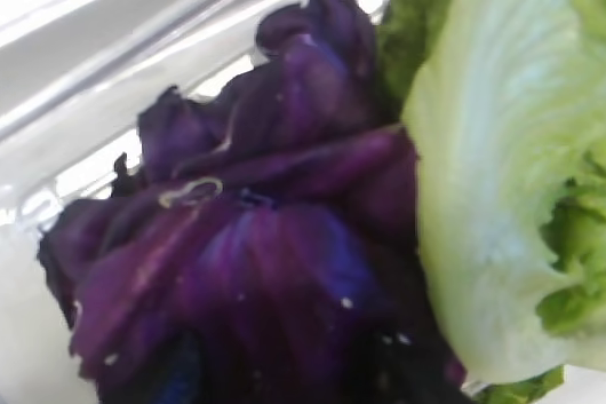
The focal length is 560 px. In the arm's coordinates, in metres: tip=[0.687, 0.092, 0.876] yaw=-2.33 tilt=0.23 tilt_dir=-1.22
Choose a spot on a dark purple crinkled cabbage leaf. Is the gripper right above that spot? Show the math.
Dark purple crinkled cabbage leaf: at (257, 295)
Where the gripper would land: (285, 375)
Offset right in the picture ~ -0.007 m
Offset up in the picture ~ 0.022 m
Picture right, in the arm's axes = (cos(yaw), sin(yaw)) = (cos(-2.33), sin(-2.33)) = (-0.688, -0.725)
Picture up, in the arm's axes = (-sin(yaw), cos(yaw)) = (0.725, -0.688)
Move = offset right * picture right + offset up * picture up = -0.007 * (-0.688, -0.725) + 0.022 * (0.725, -0.688) = (0.021, -0.010) m
Target = tip + move = (0.687, 0.092) + (0.021, -0.010) = (0.708, 0.082) m
Distance to move = sqrt(0.021**2 + (-0.010)**2) = 0.023 m
Lined up (within 0.02 m)? 0.023 >= 0.02, so no
